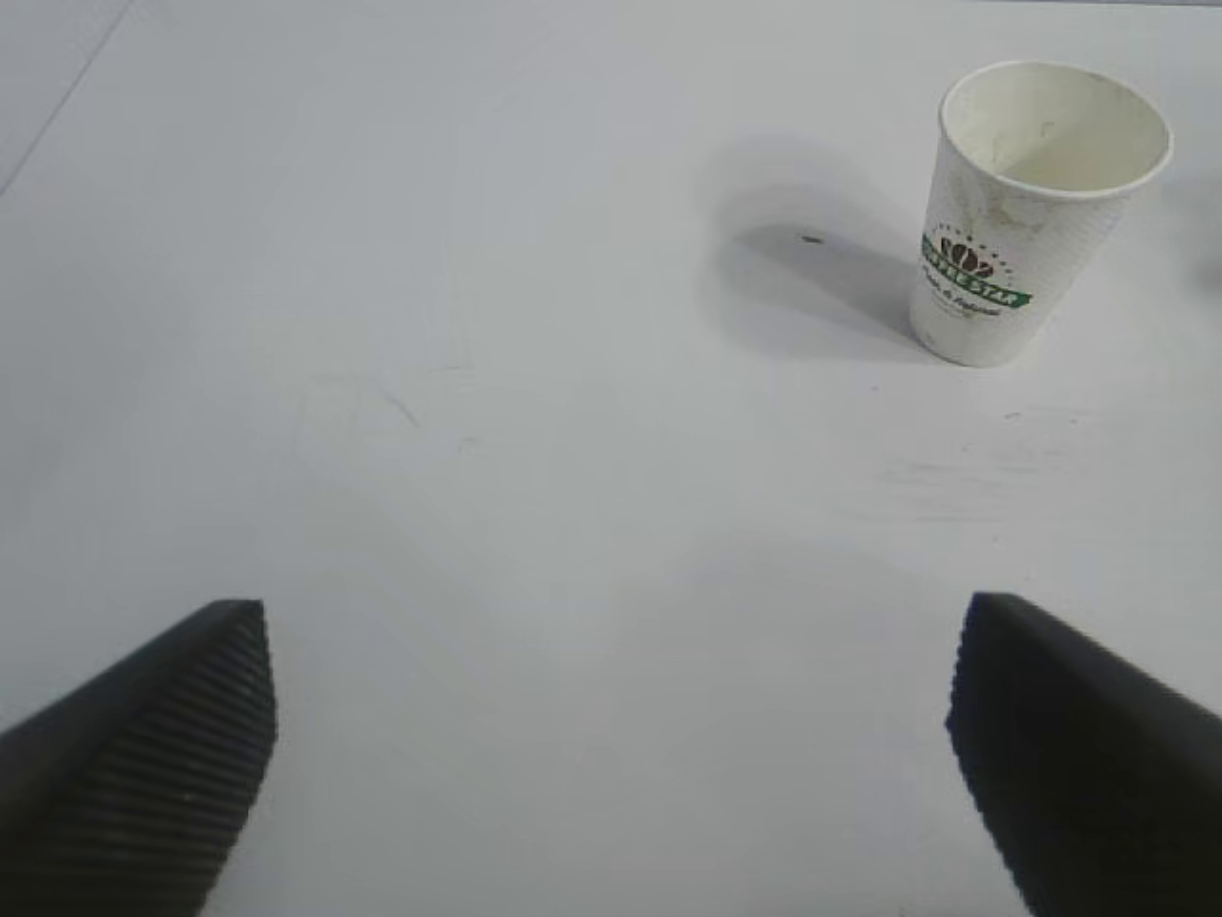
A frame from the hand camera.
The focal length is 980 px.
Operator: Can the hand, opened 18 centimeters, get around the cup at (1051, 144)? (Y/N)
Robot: Y.
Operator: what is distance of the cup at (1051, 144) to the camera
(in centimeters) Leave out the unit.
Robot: 42.2
